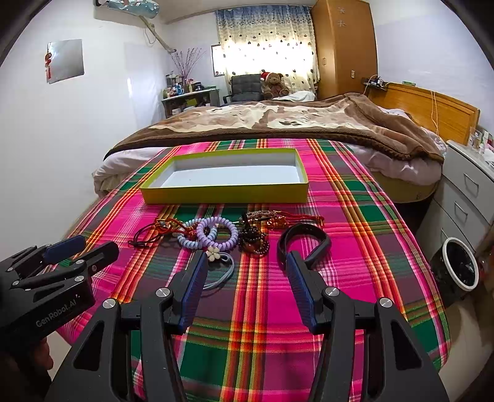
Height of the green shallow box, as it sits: 3.3 centimeters
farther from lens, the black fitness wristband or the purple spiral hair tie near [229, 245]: The purple spiral hair tie
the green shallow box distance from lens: 34.9 centimeters
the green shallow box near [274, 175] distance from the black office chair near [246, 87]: 247.0 centimeters
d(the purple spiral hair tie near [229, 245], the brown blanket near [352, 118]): 141.2 centimeters
